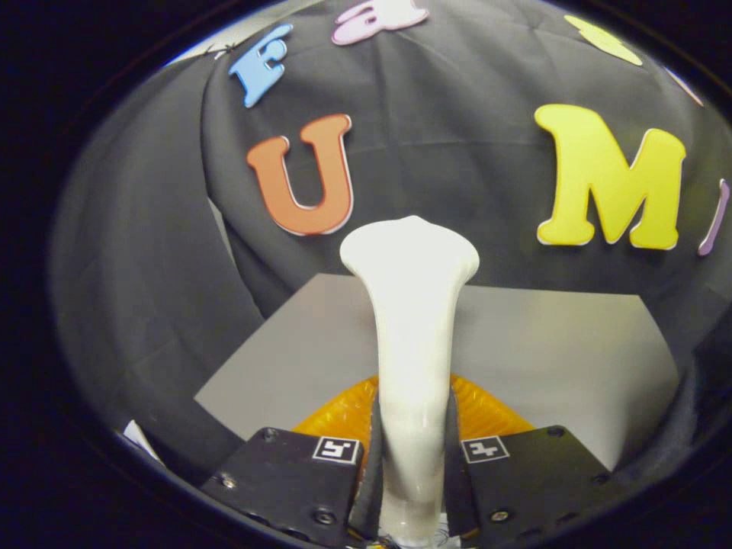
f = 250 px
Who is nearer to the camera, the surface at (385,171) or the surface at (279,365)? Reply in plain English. Comparing how far the surface at (385,171) and the surface at (279,365) are from the camera, the nearer is the surface at (279,365).
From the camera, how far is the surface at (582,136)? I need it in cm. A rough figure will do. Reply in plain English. From the lens, the surface at (582,136) is about 21 centimeters away.
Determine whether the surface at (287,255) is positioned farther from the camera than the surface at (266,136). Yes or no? Yes.
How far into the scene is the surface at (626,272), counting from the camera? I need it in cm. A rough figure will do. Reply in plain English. The estimated depth of the surface at (626,272) from the camera is 29 centimeters.
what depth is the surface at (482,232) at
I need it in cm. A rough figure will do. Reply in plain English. The distance between the lens and the surface at (482,232) is 41 centimeters.
